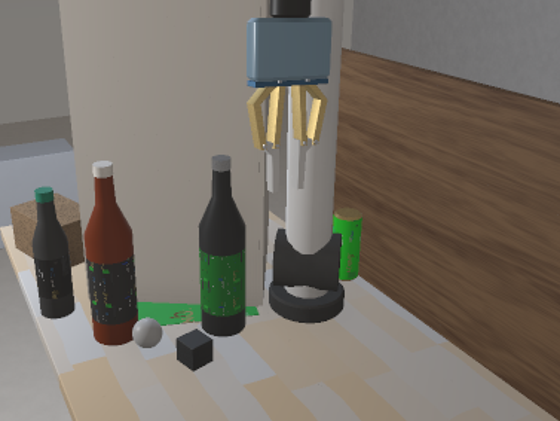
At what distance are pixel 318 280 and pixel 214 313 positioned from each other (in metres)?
0.18

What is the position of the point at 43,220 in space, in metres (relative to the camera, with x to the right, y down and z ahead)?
(-0.394, 0.018, 1.081)

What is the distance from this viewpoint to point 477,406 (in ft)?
3.20

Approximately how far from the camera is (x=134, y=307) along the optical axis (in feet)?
3.52

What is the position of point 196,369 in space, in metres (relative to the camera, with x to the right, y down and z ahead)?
(-0.129, 0.245, 1.024)

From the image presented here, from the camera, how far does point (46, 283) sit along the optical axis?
3.648ft

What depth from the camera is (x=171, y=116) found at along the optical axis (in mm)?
1060

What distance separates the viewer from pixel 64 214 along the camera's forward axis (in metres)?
1.31

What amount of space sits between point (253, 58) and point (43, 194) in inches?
21.54

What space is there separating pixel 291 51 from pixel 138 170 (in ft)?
1.62

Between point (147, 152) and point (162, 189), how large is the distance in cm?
6.9

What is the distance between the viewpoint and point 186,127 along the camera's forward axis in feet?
3.50

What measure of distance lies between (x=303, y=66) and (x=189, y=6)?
0.37m

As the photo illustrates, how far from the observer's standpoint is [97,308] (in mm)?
1050

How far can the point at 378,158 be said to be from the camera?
151.8 centimetres

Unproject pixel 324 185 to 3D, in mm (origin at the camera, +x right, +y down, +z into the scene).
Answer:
(71, -41, 1079)

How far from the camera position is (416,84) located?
4.470ft

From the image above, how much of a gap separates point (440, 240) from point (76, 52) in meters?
0.81
